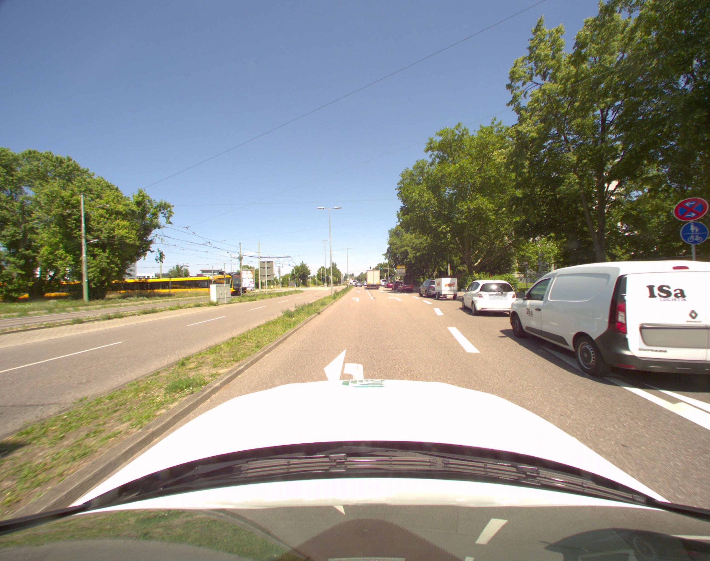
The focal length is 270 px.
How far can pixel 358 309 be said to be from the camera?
14630 mm

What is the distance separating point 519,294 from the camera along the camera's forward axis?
6.51 meters

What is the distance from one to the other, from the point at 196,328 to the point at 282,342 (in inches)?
215

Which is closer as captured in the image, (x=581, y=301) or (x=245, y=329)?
(x=581, y=301)

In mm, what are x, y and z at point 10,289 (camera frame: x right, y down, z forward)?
(-36611, 1056, 27848)

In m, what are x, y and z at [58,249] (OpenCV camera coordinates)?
(-30.02, -2.91, 26.42)

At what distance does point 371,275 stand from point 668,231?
3934 cm

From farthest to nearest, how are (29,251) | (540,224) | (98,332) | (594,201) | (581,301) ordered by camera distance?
(29,251) > (540,224) > (594,201) > (98,332) > (581,301)

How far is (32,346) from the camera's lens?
786 cm

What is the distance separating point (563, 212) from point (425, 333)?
1909 centimetres

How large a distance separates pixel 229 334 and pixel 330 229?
18816 millimetres

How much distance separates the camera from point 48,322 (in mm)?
13212

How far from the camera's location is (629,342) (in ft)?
12.1

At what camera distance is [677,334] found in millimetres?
3507

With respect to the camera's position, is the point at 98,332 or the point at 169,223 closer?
the point at 98,332

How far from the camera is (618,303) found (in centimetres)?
357

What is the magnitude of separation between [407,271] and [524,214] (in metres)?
57.3

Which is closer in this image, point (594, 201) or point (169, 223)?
point (594, 201)

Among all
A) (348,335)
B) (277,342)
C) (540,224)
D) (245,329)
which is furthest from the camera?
(540,224)

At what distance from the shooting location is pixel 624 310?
3.70 m

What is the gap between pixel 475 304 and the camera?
11128 mm

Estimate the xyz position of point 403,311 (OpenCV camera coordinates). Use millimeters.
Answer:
(2116, 1580, 12924)

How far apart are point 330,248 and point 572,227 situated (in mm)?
18664
